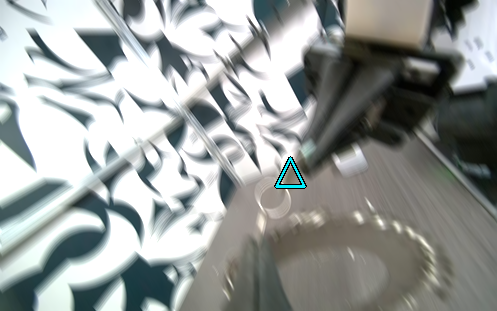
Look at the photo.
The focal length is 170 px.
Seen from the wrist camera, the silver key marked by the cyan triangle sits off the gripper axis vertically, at 2.5 cm up.
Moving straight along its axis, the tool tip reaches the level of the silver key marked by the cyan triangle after 3.2 cm.
